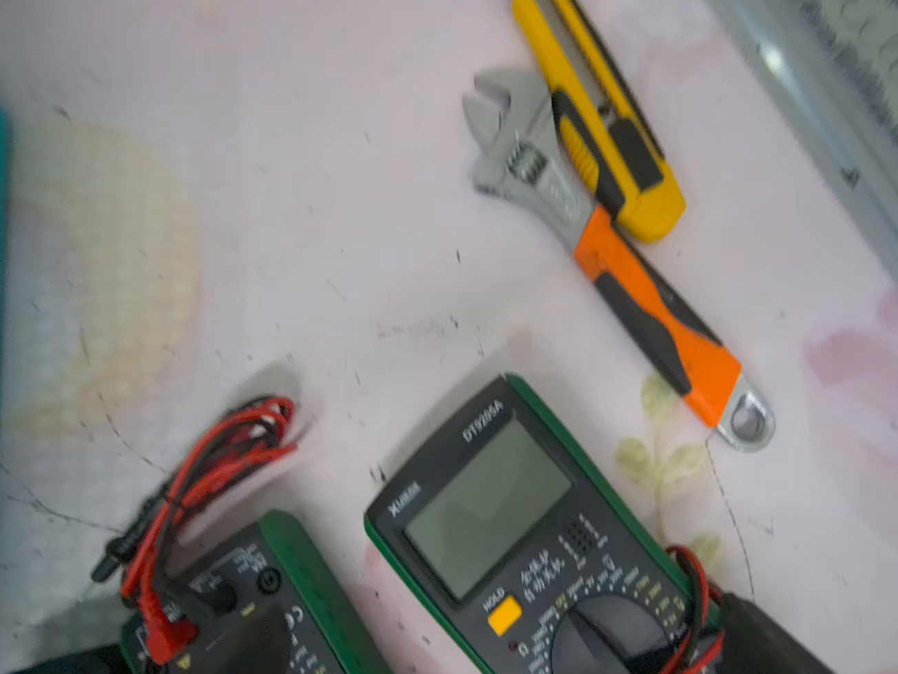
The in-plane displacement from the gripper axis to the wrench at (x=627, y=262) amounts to 5.6 cm to the right and 3.5 cm up.
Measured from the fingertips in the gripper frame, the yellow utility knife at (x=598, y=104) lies 4.5 cm to the right, 9.3 cm up and 17.5 cm forward.
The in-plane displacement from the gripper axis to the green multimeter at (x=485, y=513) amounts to 0.5 cm to the left and 4.8 cm down.
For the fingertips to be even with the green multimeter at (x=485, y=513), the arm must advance 8.3 cm.
